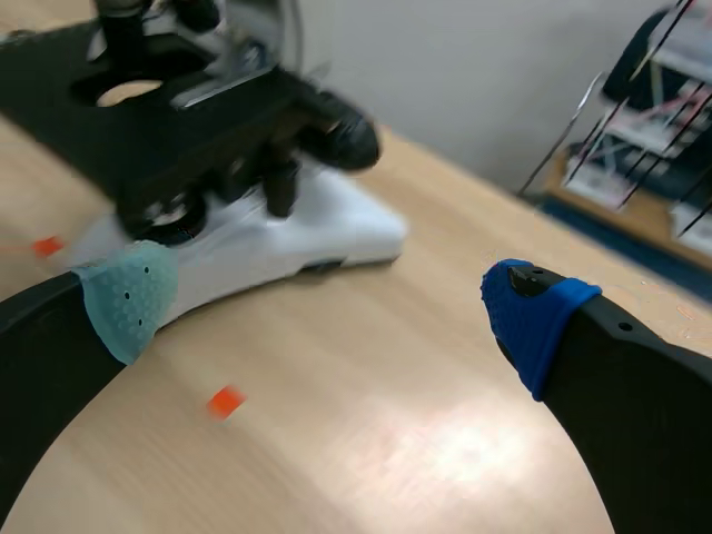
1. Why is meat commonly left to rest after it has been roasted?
Resting allows the juices to redistribute, so that the meat remains moist when it is carved.
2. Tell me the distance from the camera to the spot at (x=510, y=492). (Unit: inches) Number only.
12.5
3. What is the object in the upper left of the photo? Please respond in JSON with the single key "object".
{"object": "microscope"}
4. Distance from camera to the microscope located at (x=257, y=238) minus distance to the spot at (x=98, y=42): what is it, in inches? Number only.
3.8
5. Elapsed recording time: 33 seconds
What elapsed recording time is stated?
The stated elapsed recording time is 33 seconds.
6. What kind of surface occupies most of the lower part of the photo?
A light wood-toned tabletop
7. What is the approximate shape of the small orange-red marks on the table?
Roughly square
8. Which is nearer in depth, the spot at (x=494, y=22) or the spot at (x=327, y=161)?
spot at (x=327, y=161)
